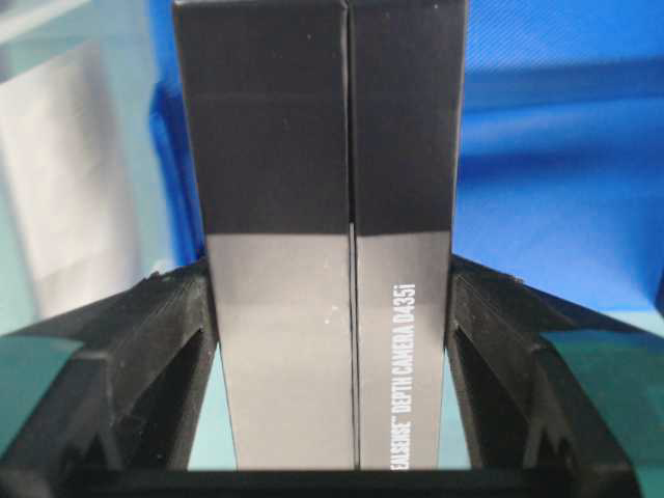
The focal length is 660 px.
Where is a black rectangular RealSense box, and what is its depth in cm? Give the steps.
Pixel: (324, 104)
Endpoints: (205, 234), (449, 234)
Size in pixels = 449 − 205 = 244 px
Actual size ≈ 5.1 cm
Depth = focal length × actual size ÷ size in pixels = 660 × 5.1 ÷ 244 = 13.8 cm
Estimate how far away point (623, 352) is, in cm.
9.6
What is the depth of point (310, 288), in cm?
14.4
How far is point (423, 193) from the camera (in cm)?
13.6
